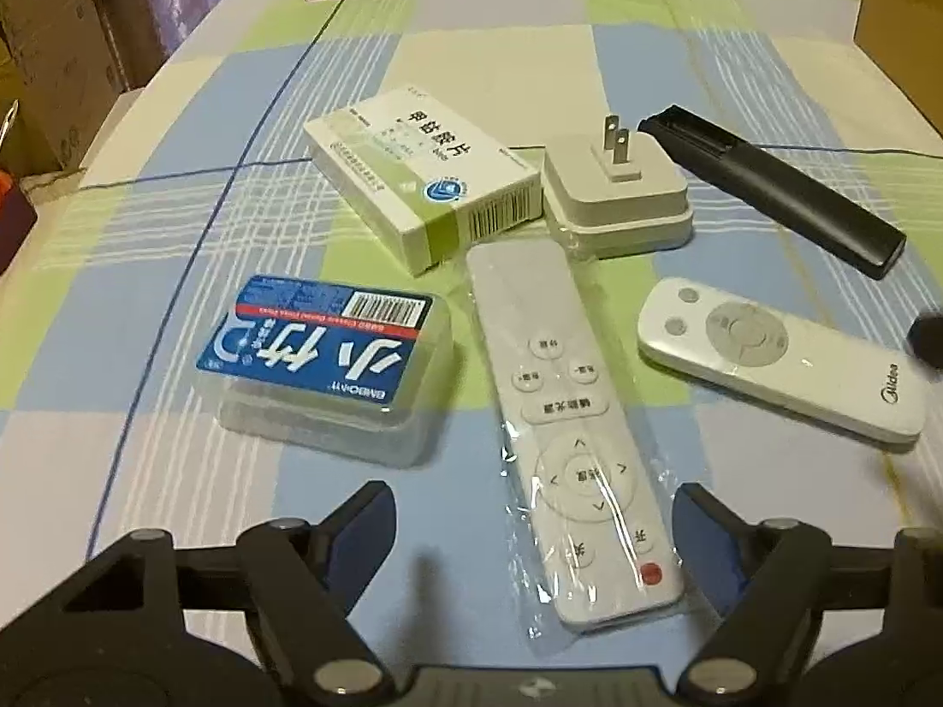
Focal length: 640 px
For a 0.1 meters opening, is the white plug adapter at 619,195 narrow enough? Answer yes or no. yes
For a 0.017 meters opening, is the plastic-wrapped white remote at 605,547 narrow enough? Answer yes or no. no
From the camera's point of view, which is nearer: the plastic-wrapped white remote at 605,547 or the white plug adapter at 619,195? the plastic-wrapped white remote
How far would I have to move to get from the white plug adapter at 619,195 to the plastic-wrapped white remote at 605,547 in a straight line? 0.148 meters
